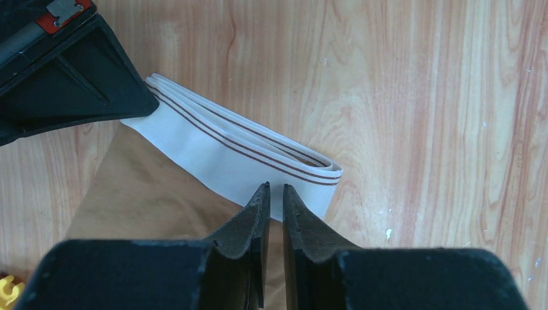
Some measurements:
[request] I need the depth offset of the spot at (472, 79) relative to the spot at (103, 37), please. Give it in centimetres. Leave out the unit.
[reply] 4.3
[request] distance from camera to the spot at (211, 73)? Give it in centimetres. Leave out the unit.
[reply] 19.0
[request] Depth estimate for the spot at (102, 35), please. Give it in centimetres. Leave out the unit.
[reply] 12.7
[request] If I'm looking through this camera, how far away is the spot at (44, 210)? Give it in centimetres. Leave out the unit.
[reply] 21.5
